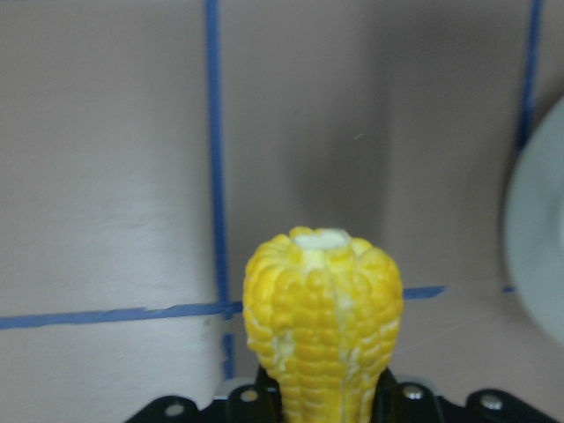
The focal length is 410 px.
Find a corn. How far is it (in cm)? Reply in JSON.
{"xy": [323, 304], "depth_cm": 10.8}
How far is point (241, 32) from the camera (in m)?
0.297
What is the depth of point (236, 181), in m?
0.317
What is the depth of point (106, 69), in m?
0.295
